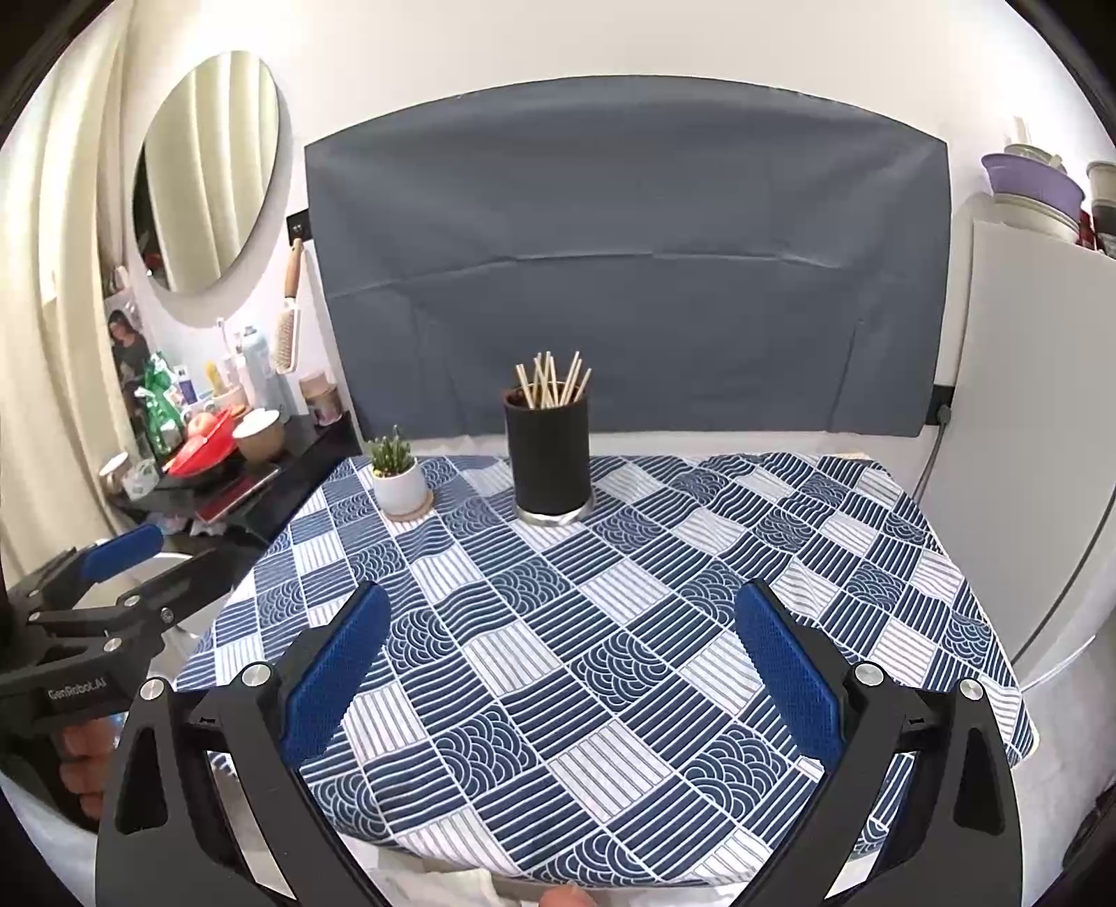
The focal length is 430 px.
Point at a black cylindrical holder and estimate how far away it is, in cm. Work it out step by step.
Pixel: (548, 442)
Edge pixels: (510, 458), (588, 454)
Apparent size = sqrt((588 - 510)^2 + (458 - 454)^2) = 78 px
Physical size: about 10.0 cm
Distance from the camera = focal length * physical size / apparent size = 430 * 10.0 / 78 = 55.1 cm
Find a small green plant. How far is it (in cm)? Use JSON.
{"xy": [389, 455], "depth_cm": 56.7}
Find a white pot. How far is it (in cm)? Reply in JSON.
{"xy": [401, 495], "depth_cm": 57.3}
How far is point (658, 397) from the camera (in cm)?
71.0
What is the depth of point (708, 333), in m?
0.64
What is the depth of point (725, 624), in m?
0.40
